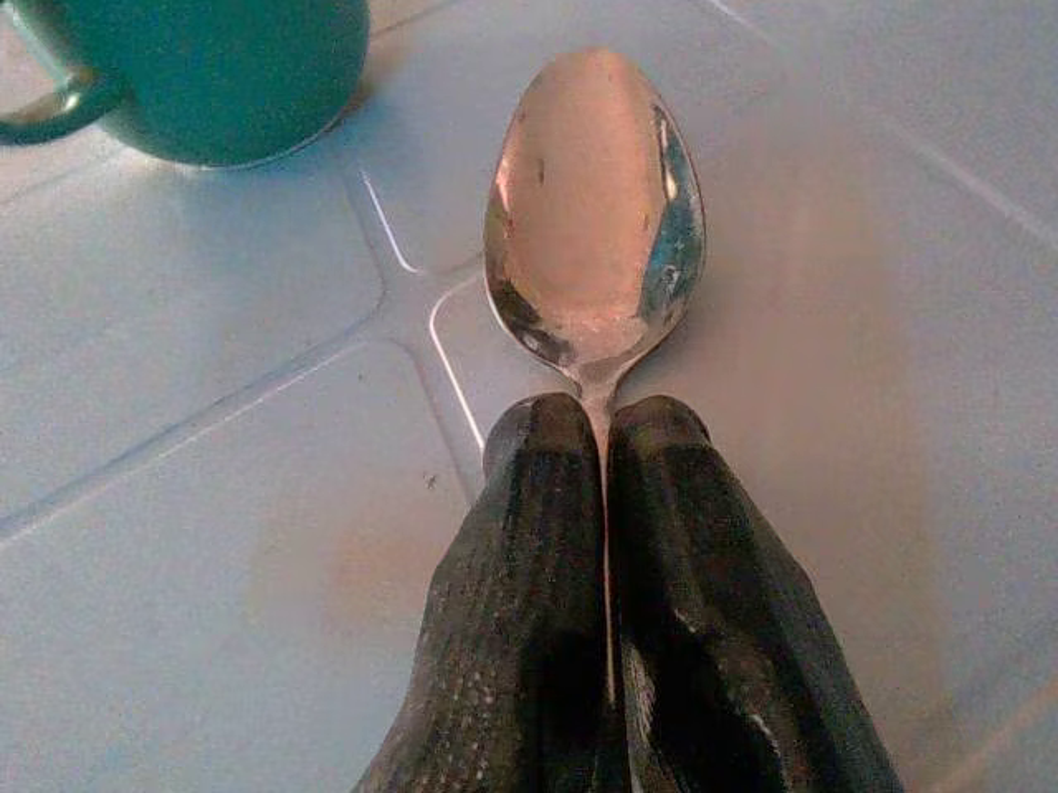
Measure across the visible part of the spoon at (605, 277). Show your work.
Real span ≈ 4.0 cm
Edges: (485, 229), (685, 309)
Apparent span = sqrt((685 - 485)^2 + (309 - 229)^2) = 215 px
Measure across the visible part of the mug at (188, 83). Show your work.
Real span ≈ 6.0 cm
Edges: (63, 83), (356, 83)
Apparent span = 356 - 63 = 293 px
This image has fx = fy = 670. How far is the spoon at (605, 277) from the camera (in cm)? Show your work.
Distance = focal length * real span / apparent span = 670 * 4.0 / 215 = 12.5 cm
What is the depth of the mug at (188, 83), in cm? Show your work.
Distance = focal length * real span / apparent span = 670 * 6.0 / 293 = 13.7 cm
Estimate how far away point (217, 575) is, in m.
0.10
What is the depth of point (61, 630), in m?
0.10
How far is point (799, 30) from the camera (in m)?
0.17
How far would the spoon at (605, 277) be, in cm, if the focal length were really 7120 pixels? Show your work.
Distance = focal length * real span / apparent span = 7120 * 4.0 / 215 = 132.5 cm
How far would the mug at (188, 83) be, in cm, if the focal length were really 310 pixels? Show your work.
Distance = focal length * real span / apparent span = 310 * 6.0 / 293 = 6.3 cm
